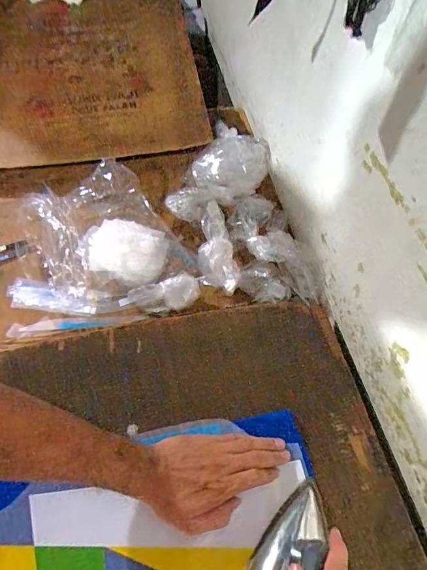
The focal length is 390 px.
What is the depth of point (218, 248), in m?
0.605
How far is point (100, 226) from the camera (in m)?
0.562
